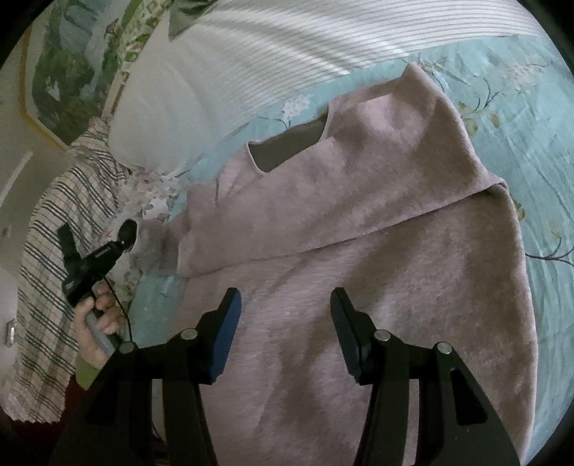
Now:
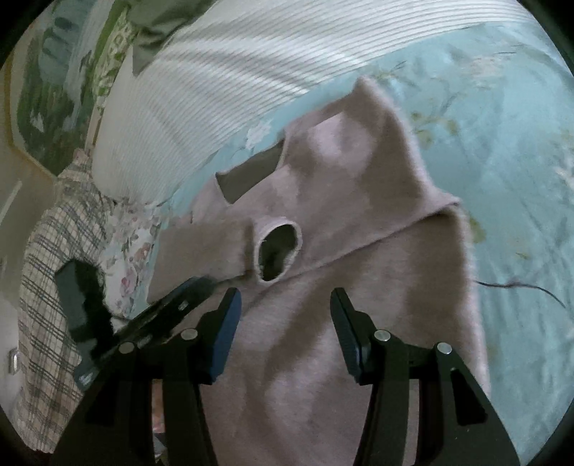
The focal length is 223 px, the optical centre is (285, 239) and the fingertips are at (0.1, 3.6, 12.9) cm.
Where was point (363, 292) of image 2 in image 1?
[423, 258]
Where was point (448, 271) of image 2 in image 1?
[501, 241]
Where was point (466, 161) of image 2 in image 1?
[507, 151]
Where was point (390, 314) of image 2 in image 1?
[449, 279]
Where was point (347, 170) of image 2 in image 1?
[399, 144]
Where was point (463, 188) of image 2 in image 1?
[507, 174]
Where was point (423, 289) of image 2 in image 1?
[481, 256]
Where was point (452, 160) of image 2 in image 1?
[496, 148]
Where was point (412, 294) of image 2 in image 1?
[471, 260]
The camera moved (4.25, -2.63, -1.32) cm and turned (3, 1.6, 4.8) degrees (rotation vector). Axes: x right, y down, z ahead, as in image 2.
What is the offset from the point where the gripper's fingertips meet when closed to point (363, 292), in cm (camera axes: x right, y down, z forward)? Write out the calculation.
Same point in image 1: (423, 258)
Lens distortion: too large to triangulate
Estimated depth ≈ 17.7 cm
Right of the camera ≈ 6.7 cm
Down from the camera ≈ 4.5 cm
From the fingertips = (right, down, depth) − fingertips = (6.7, 4.5, 17.7) − (0.1, 3.6, 12.9) = (6.6, 0.9, 4.8) cm
Would closing now pinch that exact spot? no
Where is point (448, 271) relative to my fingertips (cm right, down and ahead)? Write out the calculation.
Same point in image 1: (501, 241)
Lens distortion: too large to triangulate
Estimated depth ≈ 13.4 cm
Right of the camera ≈ 12.3 cm
Down from the camera ≈ 2.4 cm
From the fingertips = (right, down, depth) − fingertips = (12.3, 2.4, 13.4) − (0.1, 3.6, 12.9) = (12.2, -1.2, 0.5) cm
Would closing now pinch that exact spot? no
